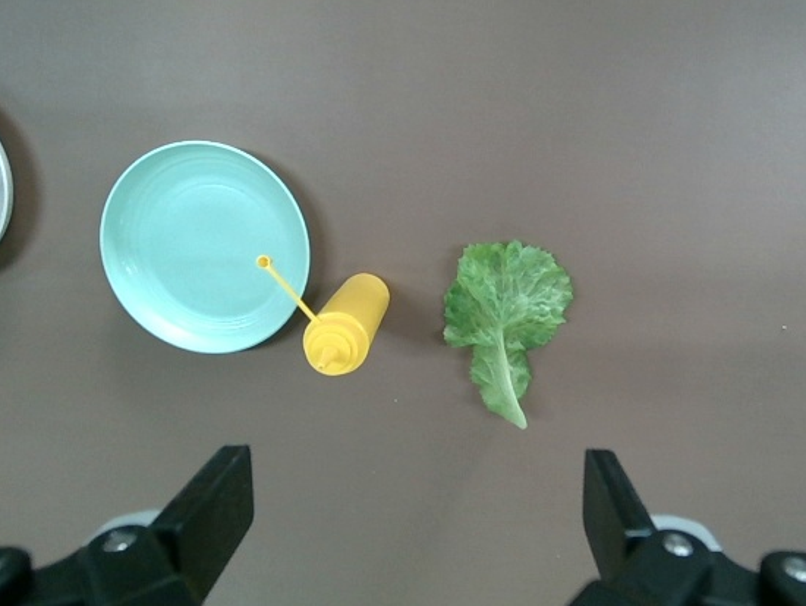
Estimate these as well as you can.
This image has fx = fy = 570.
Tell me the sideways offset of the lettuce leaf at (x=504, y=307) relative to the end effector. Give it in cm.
Right by 5.5 centimeters.

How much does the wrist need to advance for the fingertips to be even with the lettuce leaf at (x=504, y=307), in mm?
357 millimeters.

